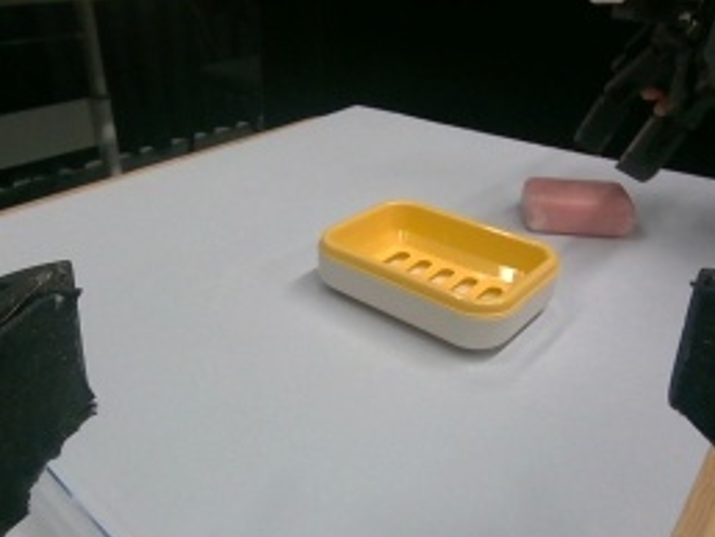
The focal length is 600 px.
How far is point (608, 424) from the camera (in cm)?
28.2
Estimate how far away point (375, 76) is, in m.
1.20
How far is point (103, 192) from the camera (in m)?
0.54
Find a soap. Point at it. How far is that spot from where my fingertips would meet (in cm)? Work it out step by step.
Where the fingertips would meet: pixel (372, 306), depth ≈ 11.4 cm
Soap: pixel (580, 206), depth ≈ 44.6 cm
Forward = object depth - fingertip depth = 44.6 - 11.4 = 33.2 cm
Right of the fingertips ≈ 18.3 cm
Down from the fingertips ≈ -5.2 cm
Distance = √(forward² + right² + down²) = √(33.2² + 18.3² + (-5.2)²) = 38.3 cm
